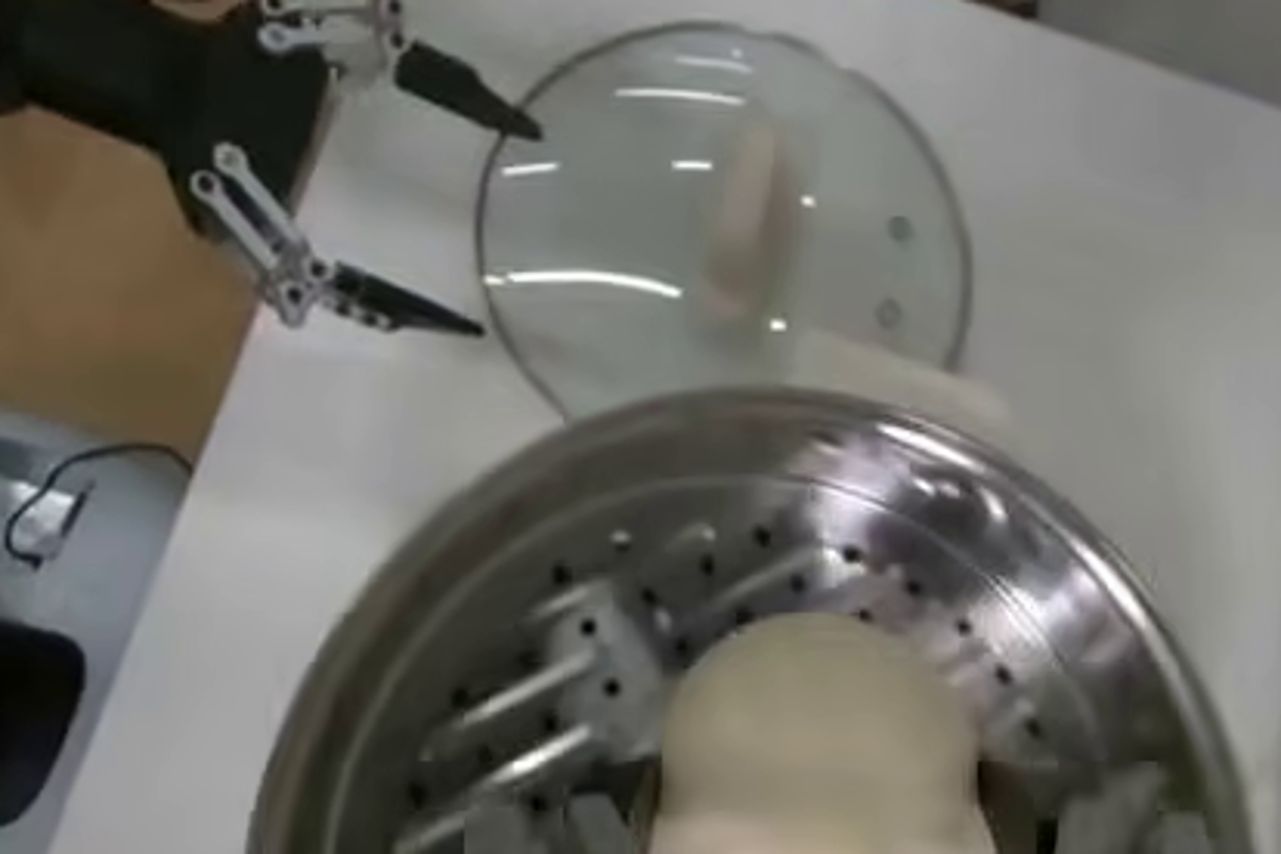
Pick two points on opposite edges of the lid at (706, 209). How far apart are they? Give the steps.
True span ≈ 27.7 cm
Opposite edges: (477, 239), (946, 178)
Span in the image = √((946 - 477)² + (239 - 178)²) = 473 px
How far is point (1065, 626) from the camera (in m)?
0.36
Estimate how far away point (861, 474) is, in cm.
37.0
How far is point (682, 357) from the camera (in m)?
0.55
